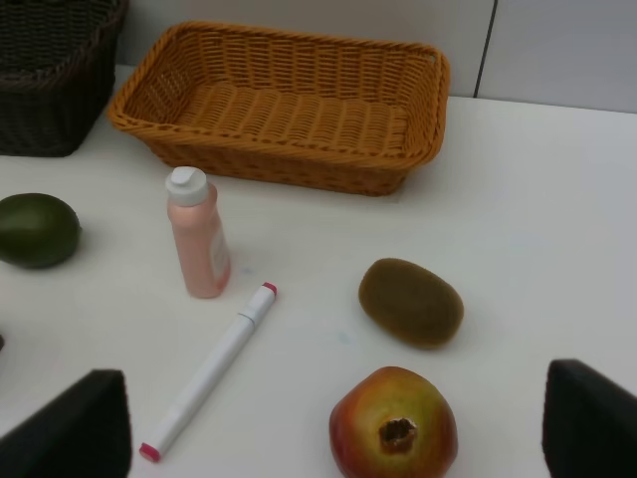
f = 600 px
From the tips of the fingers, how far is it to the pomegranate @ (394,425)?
22.1 centimeters.

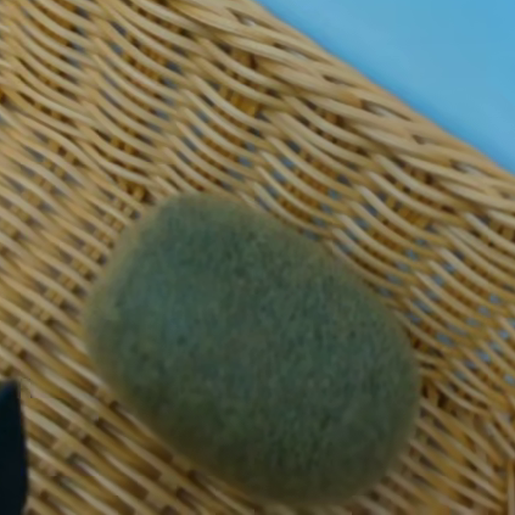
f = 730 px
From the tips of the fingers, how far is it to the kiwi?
3.1 centimeters.

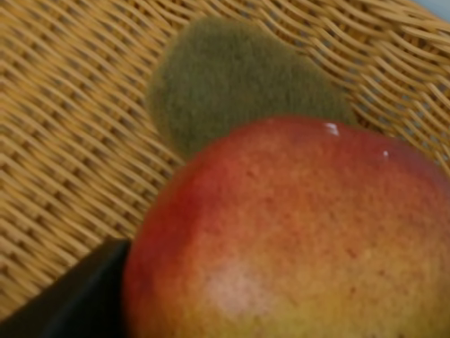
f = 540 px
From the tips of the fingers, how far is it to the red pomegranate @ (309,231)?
3.4 centimeters.

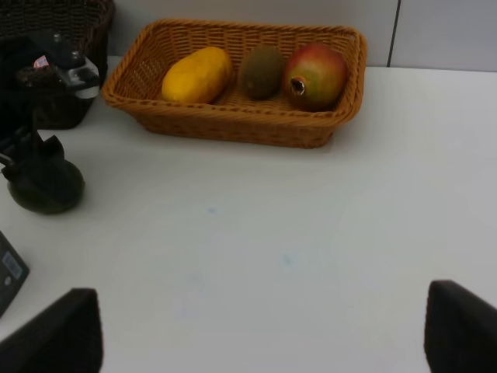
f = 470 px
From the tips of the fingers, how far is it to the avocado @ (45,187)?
40.8 centimeters.

